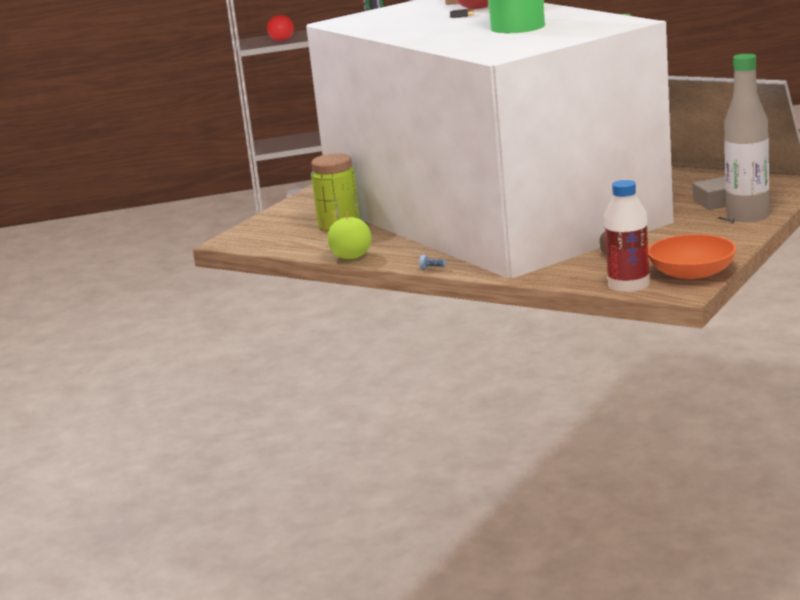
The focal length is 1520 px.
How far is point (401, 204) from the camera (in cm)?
221.5
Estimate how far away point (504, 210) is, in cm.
200.2
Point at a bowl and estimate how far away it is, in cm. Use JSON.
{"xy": [692, 255], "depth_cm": 202.0}
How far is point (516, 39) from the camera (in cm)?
206.1
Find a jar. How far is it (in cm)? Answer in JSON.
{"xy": [334, 189], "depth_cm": 225.8}
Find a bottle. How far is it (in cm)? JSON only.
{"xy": [626, 239], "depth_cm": 192.1}
